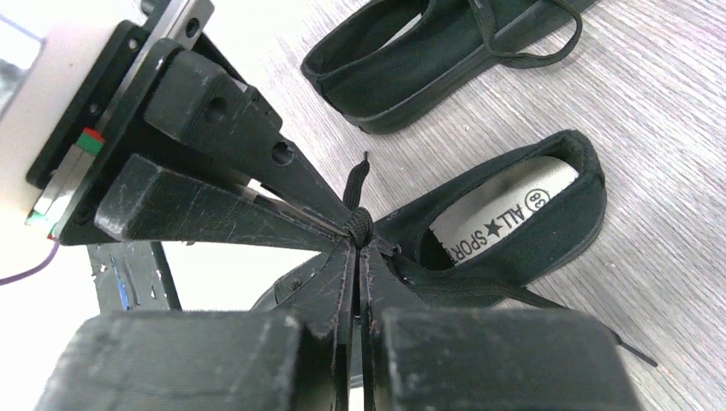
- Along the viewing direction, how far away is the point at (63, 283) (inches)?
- Roughly 18.2in.
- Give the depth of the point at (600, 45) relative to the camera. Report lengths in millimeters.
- Roughly 220mm.
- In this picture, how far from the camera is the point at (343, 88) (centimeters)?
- That's 23.6cm.
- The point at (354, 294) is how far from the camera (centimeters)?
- Roughly 9.8cm from the viewpoint.
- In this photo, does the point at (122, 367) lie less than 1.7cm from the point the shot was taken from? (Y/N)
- N.
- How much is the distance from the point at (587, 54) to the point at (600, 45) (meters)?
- I get 0.008m.
